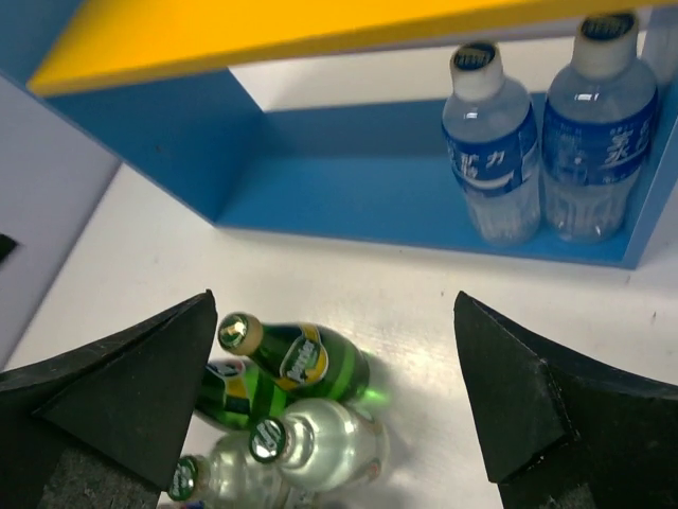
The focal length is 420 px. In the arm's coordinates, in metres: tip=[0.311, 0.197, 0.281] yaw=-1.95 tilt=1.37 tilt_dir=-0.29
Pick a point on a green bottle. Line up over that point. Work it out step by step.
Green bottle: at (309, 360)
Spot straight below the gripper: (469, 402)
Gap right in the image ≈ -0.099 m
Gap up in the image ≈ 0.022 m
Image right, in the arm's axes = (cos(yaw), sin(yaw)) = (cos(-1.95), sin(-1.95)) = (-0.370, -0.929)
Image up, in the arm's axes = (-sin(yaw), cos(yaw)) = (0.929, -0.370)
Move = gap right × image right + gap up × image up = -0.099 × (-0.370, -0.929) + 0.022 × (0.929, -0.370) = (0.057, 0.084) m
New position = tip + move = (0.311, 0.197) + (0.057, 0.084) = (0.368, 0.281) m
Distance to move = √(0.057² + 0.084²) = 0.102 m
Lined up to begin with (within 0.02 m)? 0.102 ≥ 0.02, so no
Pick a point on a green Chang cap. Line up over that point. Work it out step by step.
Green Chang cap: at (267, 437)
Spot straight below the gripper: (469, 402)
Gap right in the image ≈ -0.096 m
Gap up in the image ≈ -0.036 m
Image right, in the arm's axes = (cos(yaw), sin(yaw)) = (cos(-1.95), sin(-1.95)) = (-0.370, -0.929)
Image up, in the arm's axes = (-sin(yaw), cos(yaw)) = (0.929, -0.370)
Move = gap right × image right + gap up × image up = -0.096 × (-0.370, -0.929) + (-0.036) × (0.929, -0.370) = (0.002, 0.103) m
New position = tip + move = (0.311, 0.197) + (0.002, 0.103) = (0.313, 0.300) m
Distance to move = √(0.002² + 0.103²) = 0.103 m
Lined up to begin with (within 0.02 m)? 0.103 ≥ 0.02, so no
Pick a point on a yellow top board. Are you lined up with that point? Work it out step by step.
Yellow top board: at (117, 42)
Spot straight below the gripper: (469, 402)
Gap right in the image ≈ -0.195 m
Gap up in the image ≈ 0.246 m
Image right, in the arm's axes = (cos(yaw), sin(yaw)) = (cos(-1.95), sin(-1.95)) = (-0.370, -0.929)
Image up, in the arm's axes = (-sin(yaw), cos(yaw)) = (0.929, -0.370)
Move = gap right × image right + gap up × image up = -0.195 × (-0.370, -0.929) + 0.246 × (0.929, -0.370) = (0.301, 0.090) m
New position = tip + move = (0.311, 0.197) + (0.301, 0.090) = (0.612, 0.287) m
Distance to move = √(0.301² + 0.090²) = 0.314 m
Lined up (within 0.02 m)? 0.314 ≥ 0.02, so no
